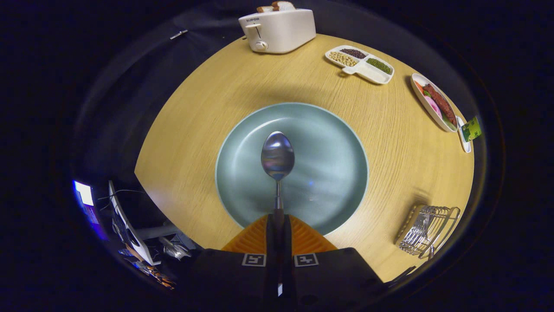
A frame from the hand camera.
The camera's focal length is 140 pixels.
distance camera the plate at x=329, y=143
In inches, please. Round it. Answer: approximately 7 in
distance camera the spot at x=292, y=64
In inches, please. Round it. Answer: approximately 10 in
distance camera the spot at x=169, y=178
In inches, please. Round it. Answer: approximately 9 in
distance camera the spot at x=230, y=137
In inches, please. Round it. Answer: approximately 7 in
distance camera the spot at x=212, y=93
In inches, please. Round it. Answer: approximately 10 in
